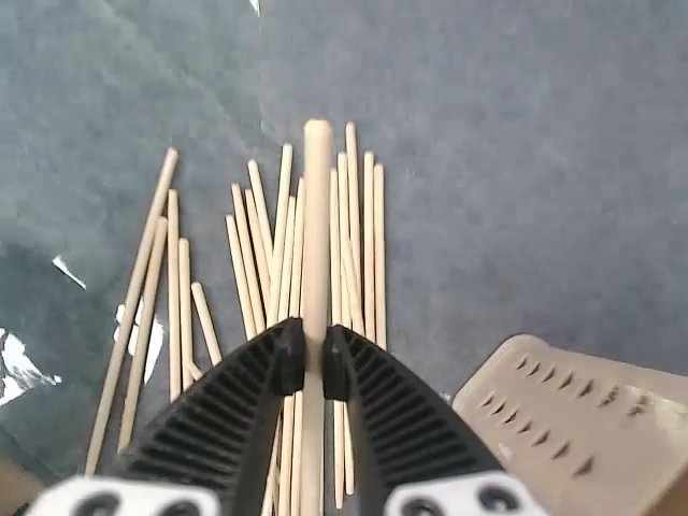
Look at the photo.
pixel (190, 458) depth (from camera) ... 0.085m
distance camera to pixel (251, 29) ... 0.288m
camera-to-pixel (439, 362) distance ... 0.284m
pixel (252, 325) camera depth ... 0.280m
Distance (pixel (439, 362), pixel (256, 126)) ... 0.175m
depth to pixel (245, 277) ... 0.282m
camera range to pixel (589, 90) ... 0.295m
